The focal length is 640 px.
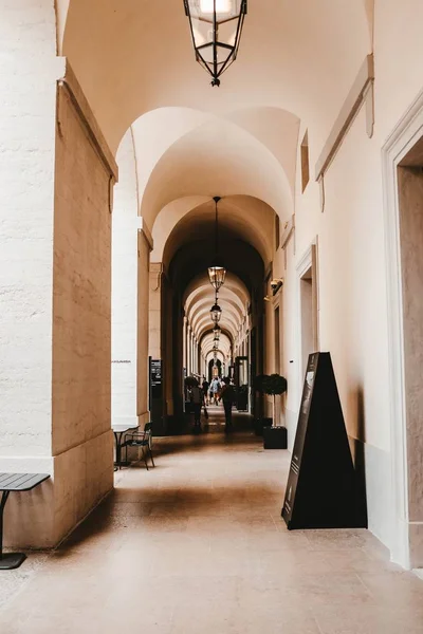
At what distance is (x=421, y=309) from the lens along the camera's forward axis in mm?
4746

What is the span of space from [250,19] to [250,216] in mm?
9030

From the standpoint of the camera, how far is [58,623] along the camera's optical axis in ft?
11.7

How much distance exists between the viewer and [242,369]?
33969 millimetres

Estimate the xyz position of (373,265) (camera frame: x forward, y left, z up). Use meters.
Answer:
(5.50, -1.40, 0.44)

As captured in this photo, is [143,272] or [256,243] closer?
[143,272]

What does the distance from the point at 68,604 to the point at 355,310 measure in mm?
3736

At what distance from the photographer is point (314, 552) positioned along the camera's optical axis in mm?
5023

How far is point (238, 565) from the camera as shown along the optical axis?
4.69m

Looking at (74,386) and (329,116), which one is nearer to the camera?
(74,386)

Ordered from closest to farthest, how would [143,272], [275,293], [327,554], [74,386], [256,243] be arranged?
1. [327,554]
2. [74,386]
3. [143,272]
4. [275,293]
5. [256,243]

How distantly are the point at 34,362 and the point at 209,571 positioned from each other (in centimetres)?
218

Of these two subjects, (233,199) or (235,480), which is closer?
(235,480)

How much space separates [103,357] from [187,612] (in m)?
4.15

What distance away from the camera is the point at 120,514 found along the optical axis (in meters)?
6.43

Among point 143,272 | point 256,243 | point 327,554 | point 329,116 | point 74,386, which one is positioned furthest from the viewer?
point 256,243

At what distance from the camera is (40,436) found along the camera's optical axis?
5262mm

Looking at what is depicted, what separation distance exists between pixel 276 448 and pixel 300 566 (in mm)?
7758

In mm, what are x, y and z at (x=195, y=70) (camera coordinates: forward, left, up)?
(8031, 206, 3107)

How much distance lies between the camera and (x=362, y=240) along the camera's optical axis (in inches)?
233

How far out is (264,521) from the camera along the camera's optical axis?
6117 mm

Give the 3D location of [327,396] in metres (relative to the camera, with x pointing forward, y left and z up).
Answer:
(5.99, -1.09, -0.75)

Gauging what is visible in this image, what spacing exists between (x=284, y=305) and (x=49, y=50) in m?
8.18
